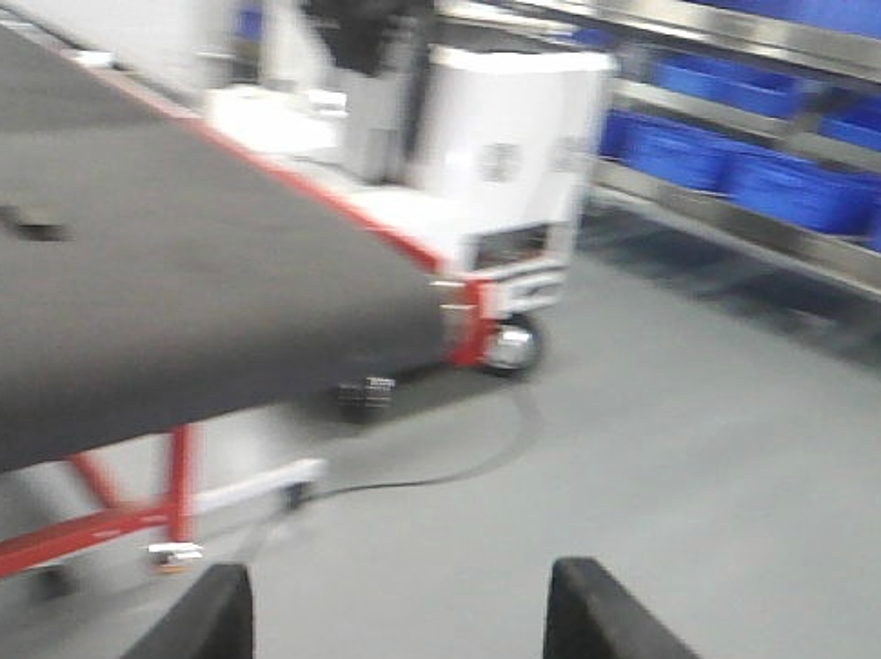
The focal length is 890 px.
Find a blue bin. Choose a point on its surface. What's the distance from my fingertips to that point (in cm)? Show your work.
Where the fingertips would meet: pixel (406, 618), depth ~ 12.0 cm
Blue bin: pixel (791, 189), depth ~ 288.1 cm
Ahead = object depth - fingertip depth = 288.1 - 12.0 = 276.1 cm
Right of the fingertips ~ 123.3 cm
Down from the fingertips ~ -68.5 cm
Distance = sqrt(ahead**2 + right**2 + down**2) = sqrt(276.1**2 + 123.3**2 + (-68.5)**2) = 310.0 cm
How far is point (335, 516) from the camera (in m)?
1.797
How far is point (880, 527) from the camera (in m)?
2.047
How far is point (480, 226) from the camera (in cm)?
209.0
